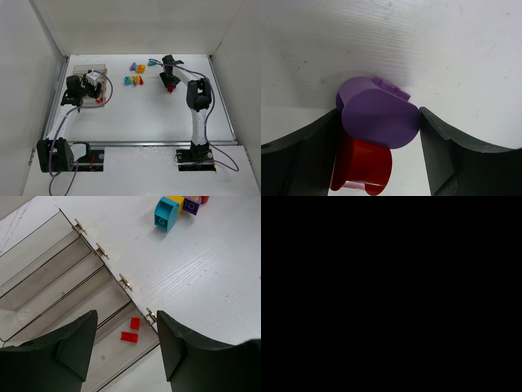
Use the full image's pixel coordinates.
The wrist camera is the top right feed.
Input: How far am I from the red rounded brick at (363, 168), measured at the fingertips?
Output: About 0.051 m
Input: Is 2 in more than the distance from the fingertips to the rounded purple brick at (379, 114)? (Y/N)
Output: Y
